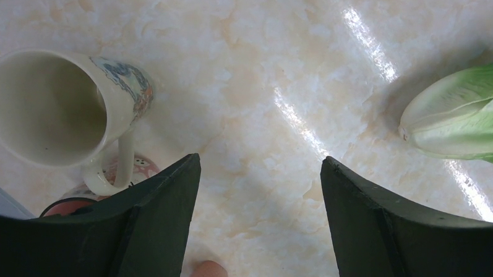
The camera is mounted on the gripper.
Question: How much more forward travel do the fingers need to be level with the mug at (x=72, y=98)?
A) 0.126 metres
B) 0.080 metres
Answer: A

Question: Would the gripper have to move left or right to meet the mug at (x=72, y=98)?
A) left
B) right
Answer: A

